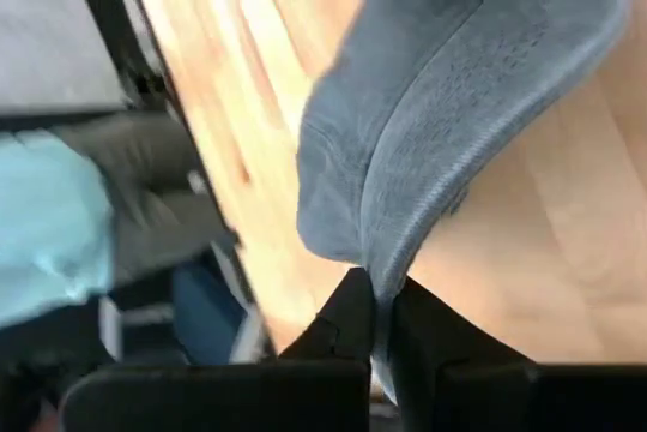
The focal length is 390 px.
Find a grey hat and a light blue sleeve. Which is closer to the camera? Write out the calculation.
Grey hat: at (453, 67), depth ≈ 9.8 cm
Light blue sleeve: at (32, 208), depth ≈ 80.5 cm
Comparison: 9.8 < 80.5
Closer: grey hat
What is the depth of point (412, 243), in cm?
8.5
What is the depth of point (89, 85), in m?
2.23
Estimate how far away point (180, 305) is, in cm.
154.2
